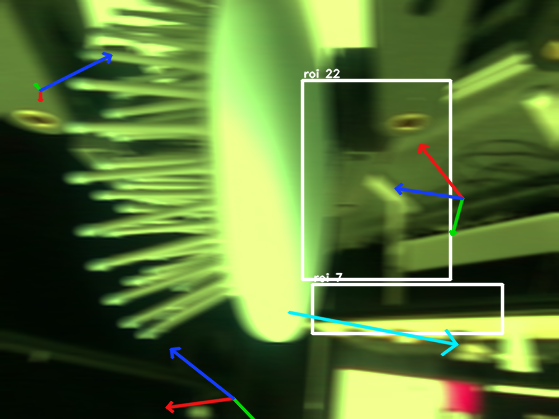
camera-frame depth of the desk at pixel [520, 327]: 38 inches.
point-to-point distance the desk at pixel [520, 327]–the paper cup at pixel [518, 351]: 4 inches.
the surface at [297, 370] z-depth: 54 inches.
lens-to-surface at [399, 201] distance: 73 inches.
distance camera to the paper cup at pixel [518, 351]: 40 inches.
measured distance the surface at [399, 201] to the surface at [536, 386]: 36 inches.
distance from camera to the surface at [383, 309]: 44 inches.
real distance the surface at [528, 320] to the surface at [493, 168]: 35 inches.
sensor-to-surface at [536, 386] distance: 50 inches.
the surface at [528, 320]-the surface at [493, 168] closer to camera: The surface at [528, 320].
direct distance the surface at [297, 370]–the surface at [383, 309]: 18 inches.
